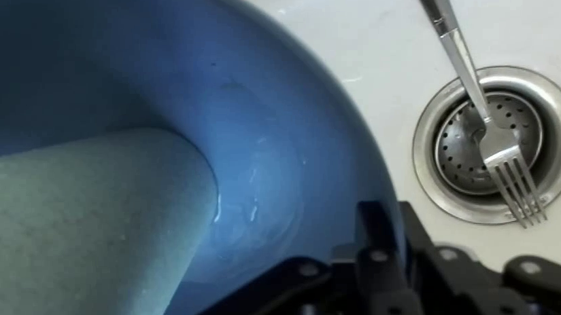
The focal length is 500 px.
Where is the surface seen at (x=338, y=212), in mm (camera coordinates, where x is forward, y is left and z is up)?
(173, -20, -19)

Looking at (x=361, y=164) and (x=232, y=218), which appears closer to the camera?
(x=361, y=164)

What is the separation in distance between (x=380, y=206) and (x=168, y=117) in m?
0.102

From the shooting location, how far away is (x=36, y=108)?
0.644ft

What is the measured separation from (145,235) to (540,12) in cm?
30.2

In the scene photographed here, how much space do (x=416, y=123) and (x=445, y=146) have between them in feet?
0.096

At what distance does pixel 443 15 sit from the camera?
1.105 ft

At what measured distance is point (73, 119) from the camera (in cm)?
20.5

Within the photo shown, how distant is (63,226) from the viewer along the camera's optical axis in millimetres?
119

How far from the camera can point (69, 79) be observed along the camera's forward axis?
19.4 cm

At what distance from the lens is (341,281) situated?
0.406 feet

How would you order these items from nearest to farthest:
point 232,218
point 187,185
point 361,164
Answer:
point 361,164 → point 187,185 → point 232,218

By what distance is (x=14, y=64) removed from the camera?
7.14 inches

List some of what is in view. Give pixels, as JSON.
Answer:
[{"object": "smooth blue bowl", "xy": [266, 72]}]

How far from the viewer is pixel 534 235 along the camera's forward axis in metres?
0.367

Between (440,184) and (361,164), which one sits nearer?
(361,164)

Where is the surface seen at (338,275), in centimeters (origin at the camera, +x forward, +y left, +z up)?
(12.6, -1.5, -3.0)
